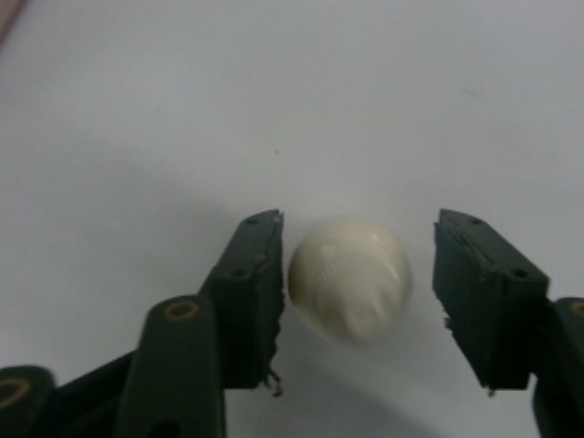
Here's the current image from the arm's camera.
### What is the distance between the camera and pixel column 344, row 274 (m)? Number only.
0.116

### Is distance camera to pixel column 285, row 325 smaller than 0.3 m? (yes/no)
yes

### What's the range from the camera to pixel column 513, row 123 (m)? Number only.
0.136

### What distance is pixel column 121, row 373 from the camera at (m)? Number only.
0.067

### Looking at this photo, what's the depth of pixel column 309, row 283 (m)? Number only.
0.106

